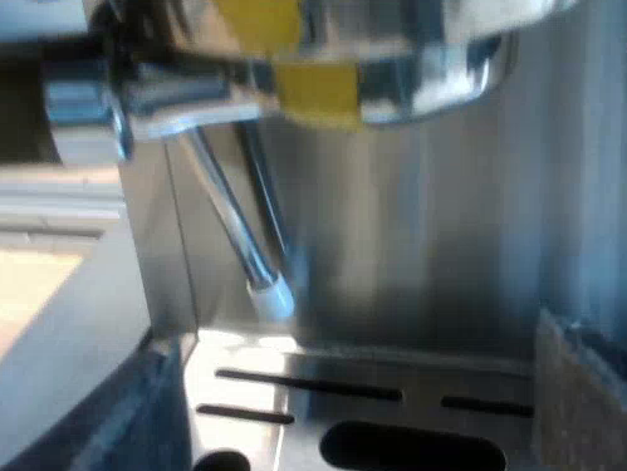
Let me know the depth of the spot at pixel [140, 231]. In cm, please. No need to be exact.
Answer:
28 centimetres
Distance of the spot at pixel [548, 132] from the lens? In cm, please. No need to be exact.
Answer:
21 centimetres
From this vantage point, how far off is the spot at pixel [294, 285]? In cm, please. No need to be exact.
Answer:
26 centimetres
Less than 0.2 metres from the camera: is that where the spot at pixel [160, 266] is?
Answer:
No
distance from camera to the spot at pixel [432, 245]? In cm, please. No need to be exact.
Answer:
24 centimetres
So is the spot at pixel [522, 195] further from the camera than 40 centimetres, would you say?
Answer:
No
